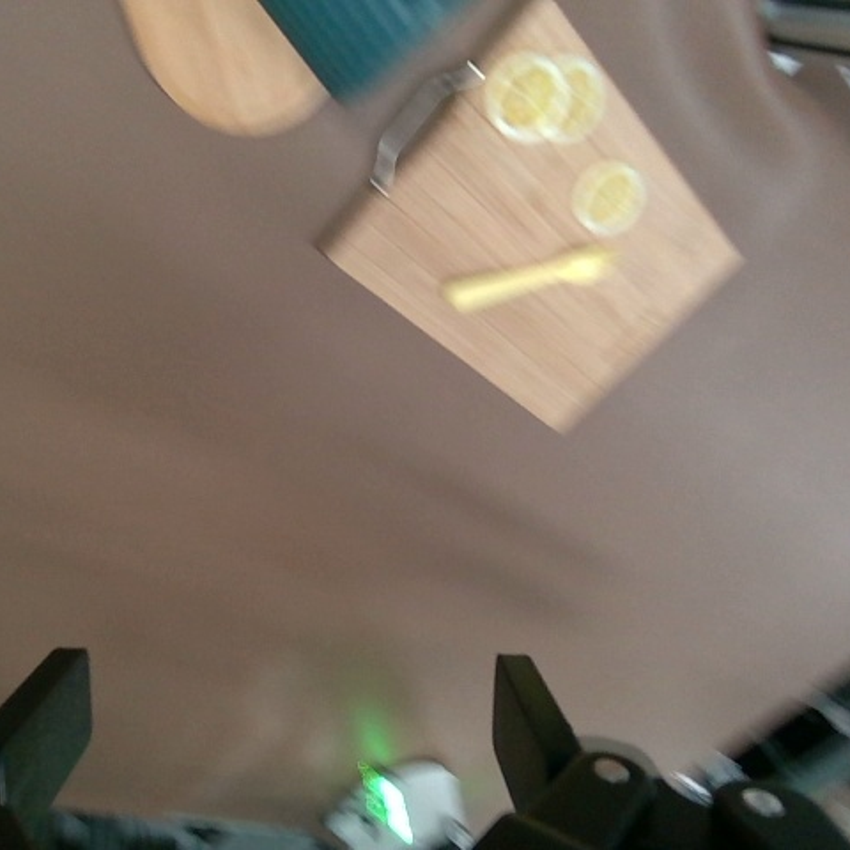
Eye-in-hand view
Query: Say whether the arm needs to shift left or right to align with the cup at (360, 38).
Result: right
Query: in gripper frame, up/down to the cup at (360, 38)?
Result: up 7.3 inches
